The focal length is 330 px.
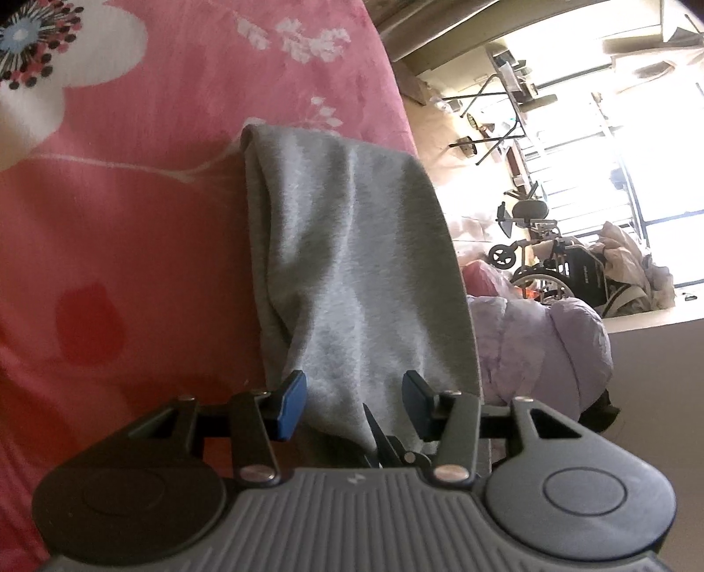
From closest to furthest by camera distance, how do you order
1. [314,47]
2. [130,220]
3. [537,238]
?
[130,220], [314,47], [537,238]

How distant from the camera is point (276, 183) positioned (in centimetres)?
20.7

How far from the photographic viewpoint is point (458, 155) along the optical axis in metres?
1.80

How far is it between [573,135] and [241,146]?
2.96m

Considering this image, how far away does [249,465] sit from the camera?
0.219 ft

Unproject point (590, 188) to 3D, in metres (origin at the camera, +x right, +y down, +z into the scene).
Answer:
(1.960, -0.921, 2.119)

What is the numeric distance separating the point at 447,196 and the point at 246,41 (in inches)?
59.89

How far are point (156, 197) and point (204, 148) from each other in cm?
5.2

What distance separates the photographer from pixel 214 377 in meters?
0.19

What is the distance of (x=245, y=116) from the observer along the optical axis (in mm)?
221

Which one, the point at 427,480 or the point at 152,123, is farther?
the point at 152,123

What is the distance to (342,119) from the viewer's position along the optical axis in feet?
0.97

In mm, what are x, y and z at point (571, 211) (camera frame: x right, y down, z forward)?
(1831, -743, 2286)

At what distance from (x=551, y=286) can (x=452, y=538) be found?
73.30 inches

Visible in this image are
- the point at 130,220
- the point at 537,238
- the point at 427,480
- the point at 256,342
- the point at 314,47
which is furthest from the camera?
the point at 537,238

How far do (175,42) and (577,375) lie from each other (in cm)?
90.9

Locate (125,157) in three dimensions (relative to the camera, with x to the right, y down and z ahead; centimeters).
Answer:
(-14.3, -8.9, 15.7)

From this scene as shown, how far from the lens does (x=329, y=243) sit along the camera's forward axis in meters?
0.21

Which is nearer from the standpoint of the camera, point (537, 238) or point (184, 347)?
point (184, 347)

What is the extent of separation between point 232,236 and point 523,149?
10.037 ft

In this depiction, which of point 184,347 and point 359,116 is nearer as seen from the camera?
point 184,347

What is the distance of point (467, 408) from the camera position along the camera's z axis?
3.53 inches

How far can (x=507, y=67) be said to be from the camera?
1293mm
